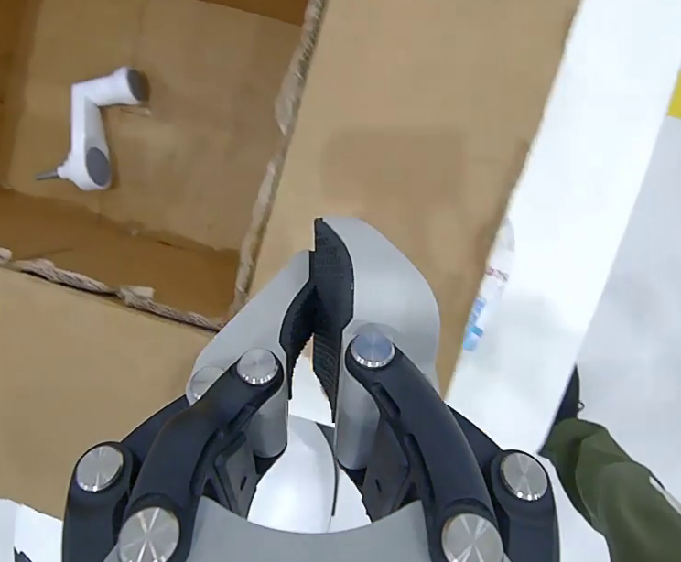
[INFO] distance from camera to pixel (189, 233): 39.9 cm
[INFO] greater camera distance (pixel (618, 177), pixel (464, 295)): pixel (618, 177)
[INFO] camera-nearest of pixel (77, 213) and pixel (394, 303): pixel (394, 303)
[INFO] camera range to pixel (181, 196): 39.3 cm
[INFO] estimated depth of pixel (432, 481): 6.8 cm
